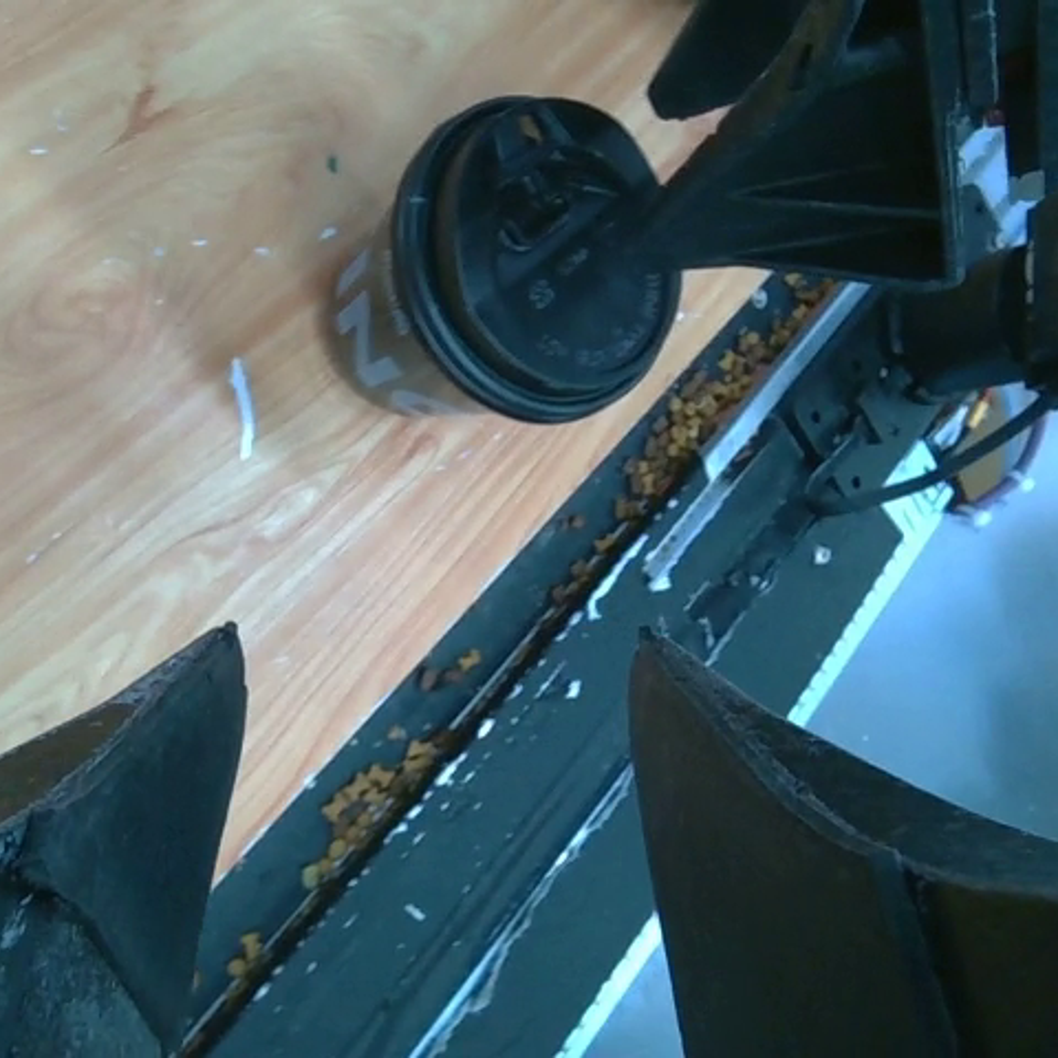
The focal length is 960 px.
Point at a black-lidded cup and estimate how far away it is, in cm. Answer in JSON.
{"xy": [494, 314], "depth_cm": 24.5}
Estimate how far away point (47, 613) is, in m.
0.291
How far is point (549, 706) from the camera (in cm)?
38.0
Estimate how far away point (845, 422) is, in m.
0.456
